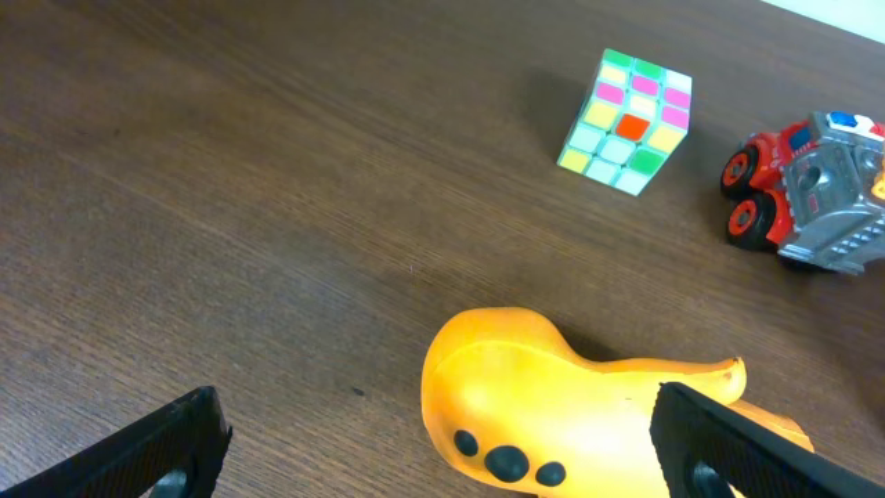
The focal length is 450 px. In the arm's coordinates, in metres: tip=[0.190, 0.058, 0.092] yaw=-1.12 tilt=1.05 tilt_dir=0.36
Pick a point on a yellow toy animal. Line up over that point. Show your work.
Yellow toy animal: at (535, 412)
Going straight down, the gripper lands at: (403, 475)
Gap right in the image ≈ 0.038 m
Gap up in the image ≈ 0.013 m
Image right, in the arm's axes = (cos(yaw), sin(yaw)) = (cos(-1.12), sin(-1.12)) = (0.436, -0.900)
Image up, in the arm's axes = (-sin(yaw), cos(yaw)) = (0.900, 0.436)
Move = gap right × image right + gap up × image up = 0.038 × (0.436, -0.900) + 0.013 × (0.900, 0.436) = (0.028, -0.029) m
New position = tip + move = (0.190, 0.058) + (0.028, -0.029) = (0.218, 0.029) m
Length of the move = √(0.028² + (-0.029)²) = 0.040 m
Lined up before moving (within 0.02 m)? 0.040 ≥ 0.02, so no
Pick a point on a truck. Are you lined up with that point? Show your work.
Truck: at (804, 179)
Going straight down, the gripper lands at: (403, 475)
Gap right in the image ≈ 0.202 m
Gap up in the image ≈ 0.139 m
Image right, in the arm's axes = (cos(yaw), sin(yaw)) = (cos(-1.12), sin(-1.12)) = (0.436, -0.900)
Image up, in the arm's axes = (-sin(yaw), cos(yaw)) = (0.900, 0.436)
Move = gap right × image right + gap up × image up = 0.202 × (0.436, -0.900) + 0.139 × (0.900, 0.436) = (0.213, -0.121) m
New position = tip + move = (0.190, 0.058) + (0.213, -0.121) = (0.403, -0.063) m
Length of the move = √(0.213² + (-0.121)²) = 0.245 m
Lined up (within 0.02 m)? 0.245 ≥ 0.02, so no
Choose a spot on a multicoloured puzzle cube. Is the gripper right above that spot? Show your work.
Multicoloured puzzle cube: at (628, 132)
Going straight down, the gripper lands at: (403, 475)
Gap right in the image ≈ 0.115 m
Gap up in the image ≈ 0.173 m
Image right, in the arm's axes = (cos(yaw), sin(yaw)) = (cos(-1.12), sin(-1.12)) = (0.436, -0.900)
Image up, in the arm's axes = (-sin(yaw), cos(yaw)) = (0.900, 0.436)
Move = gap right × image right + gap up × image up = 0.115 × (0.436, -0.900) + 0.173 × (0.900, 0.436) = (0.206, -0.028) m
New position = tip + move = (0.190, 0.058) + (0.206, -0.028) = (0.396, 0.030) m
Length of the move = √(0.206² + (-0.028)²) = 0.208 m
Lined up (within 0.02 m)? 0.208 ≥ 0.02, so no
